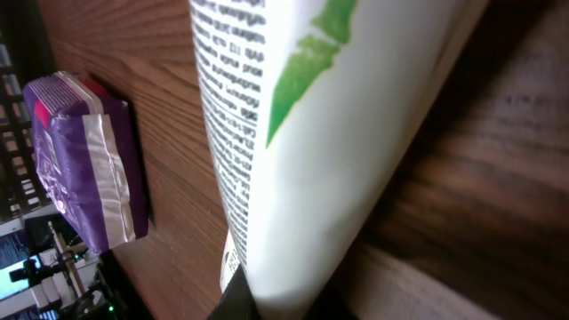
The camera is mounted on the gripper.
Q: How far does the camera sit from the surface at <22, 179>? Use cm. Round it.
A: 41 centimetres.
Q: Compute the depth of the surface at <500, 17> in camera coordinates. Use cm. Round it.
A: 6 centimetres.
Q: What depth would a depth sensor at the camera report for the surface at <61, 199>? Use cm. Round it.
A: 24 centimetres.
Q: The surface at <497, 197> is how far from the camera? Use cm. Round it.
A: 7 centimetres.
Q: Guess how far the surface at <143, 185> is from the lens. Use cm. Round it.
A: 26 centimetres.
